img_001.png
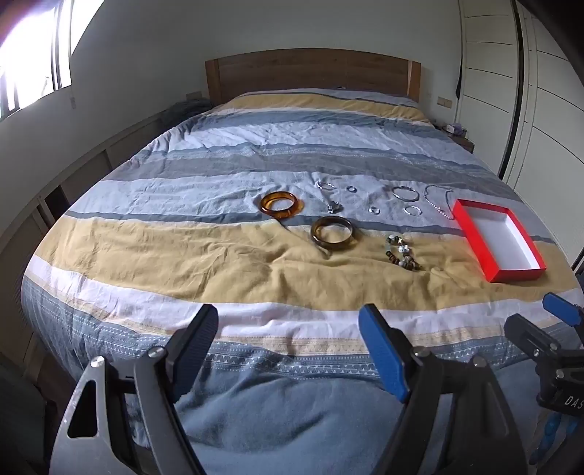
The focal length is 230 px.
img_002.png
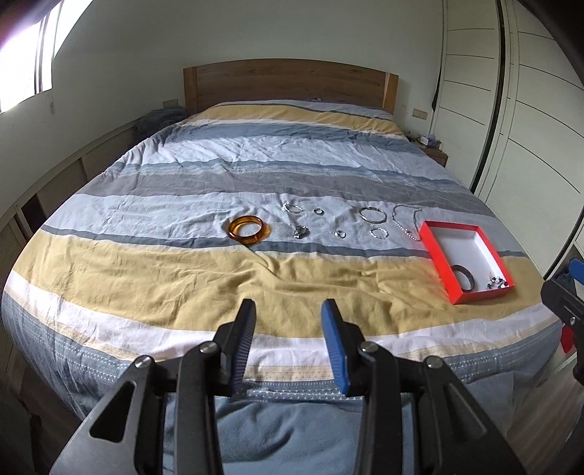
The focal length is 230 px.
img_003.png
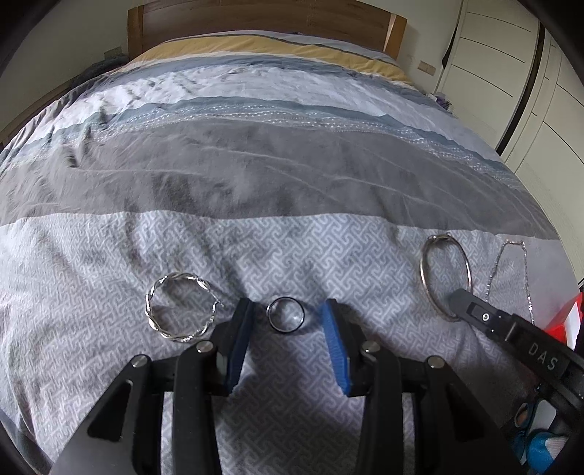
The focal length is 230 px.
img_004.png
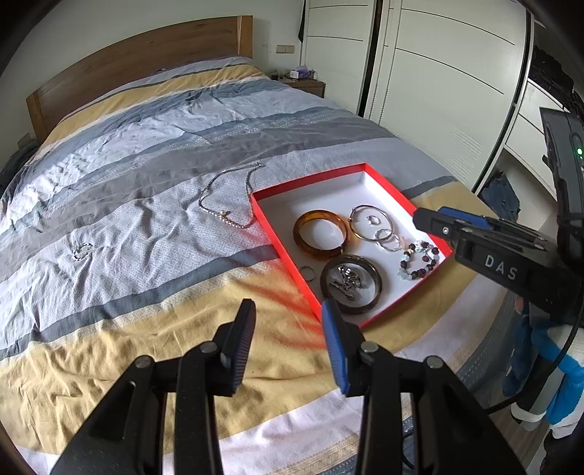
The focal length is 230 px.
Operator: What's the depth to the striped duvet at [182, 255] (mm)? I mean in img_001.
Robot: The depth is 346 millimetres.
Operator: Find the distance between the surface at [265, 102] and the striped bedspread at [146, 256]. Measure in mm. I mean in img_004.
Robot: Somewhere around 671 millimetres.
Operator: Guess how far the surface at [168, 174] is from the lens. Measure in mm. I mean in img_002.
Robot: 658 millimetres, roughly.
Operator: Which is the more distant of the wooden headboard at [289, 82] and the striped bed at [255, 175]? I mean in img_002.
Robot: The wooden headboard is the more distant one.
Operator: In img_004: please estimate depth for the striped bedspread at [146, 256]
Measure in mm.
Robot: It's about 256 millimetres away.
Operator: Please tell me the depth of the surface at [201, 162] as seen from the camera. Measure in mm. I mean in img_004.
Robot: 389 millimetres from the camera.
